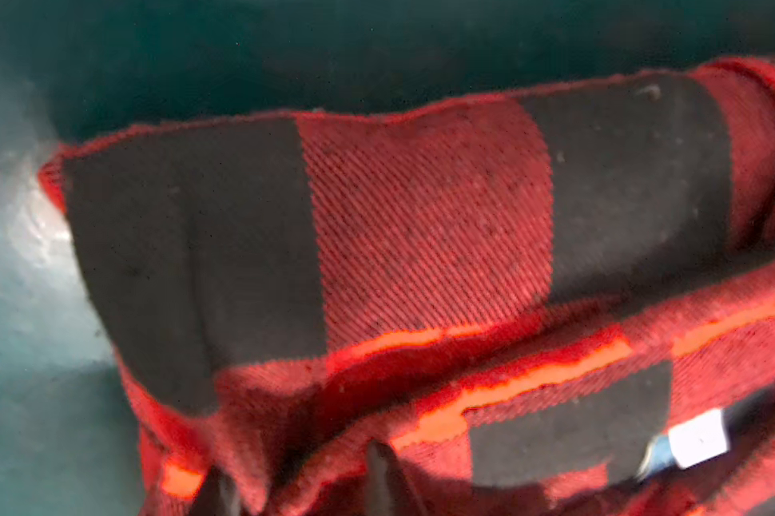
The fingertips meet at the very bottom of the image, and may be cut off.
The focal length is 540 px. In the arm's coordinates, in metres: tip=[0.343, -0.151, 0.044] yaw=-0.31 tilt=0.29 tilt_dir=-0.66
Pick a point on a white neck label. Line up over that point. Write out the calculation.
White neck label: pixel (697, 438)
Where the gripper would land: (303, 492)
Offset right in the picture ~ 0.088 m
Offset up in the picture ~ -0.014 m (measured in the arm's xy plane; from this camera angle, the point appears above the landing spot)
Picture right, in the arm's axes = (cos(yaw), sin(yaw)) = (cos(-0.31), sin(-0.31)) = (0.952, -0.305)
Picture up, in the arm's axes = (-sin(yaw), cos(yaw)) = (0.305, 0.952)
Move = offset right * picture right + offset up * picture up = 0.088 * (0.952, -0.305) + (-0.014) * (0.305, 0.952) = (0.080, -0.040) m
Goal = tip + move = (0.343, -0.151) + (0.080, -0.040) = (0.423, -0.191) m
Length of the move = sqrt(0.080**2 + (-0.040)**2) = 0.089 m
Lined up before moving (within 0.02 m)? 0.089 >= 0.02, so no
